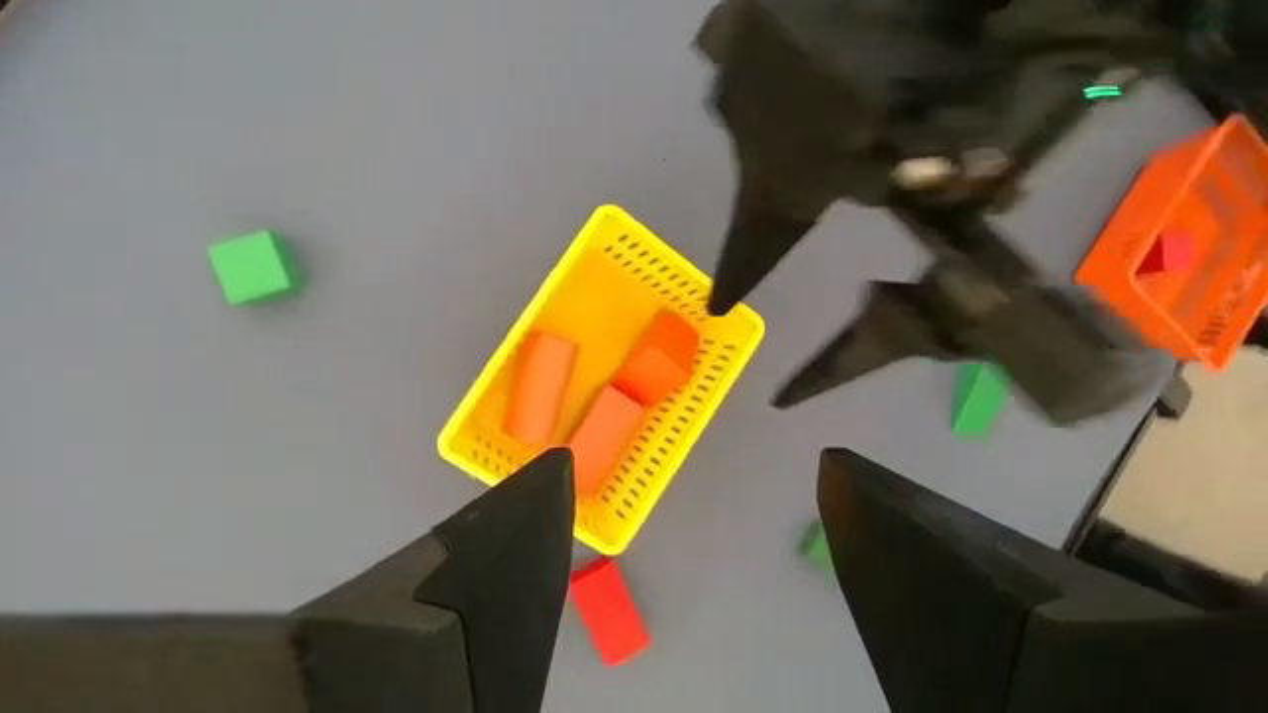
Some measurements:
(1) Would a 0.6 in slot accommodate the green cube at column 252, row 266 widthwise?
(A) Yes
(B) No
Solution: B
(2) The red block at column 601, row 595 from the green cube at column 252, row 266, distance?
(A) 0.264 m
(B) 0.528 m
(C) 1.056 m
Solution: A
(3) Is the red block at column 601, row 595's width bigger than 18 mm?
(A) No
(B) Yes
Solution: B
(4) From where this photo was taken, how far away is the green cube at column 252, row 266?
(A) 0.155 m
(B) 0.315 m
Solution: B
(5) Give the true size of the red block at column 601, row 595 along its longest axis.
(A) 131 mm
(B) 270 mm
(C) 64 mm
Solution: C
